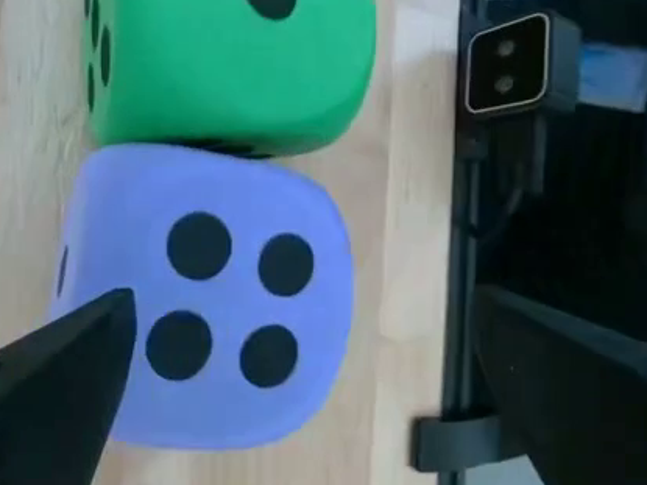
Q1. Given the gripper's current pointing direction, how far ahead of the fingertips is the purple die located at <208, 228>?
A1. 1.6cm

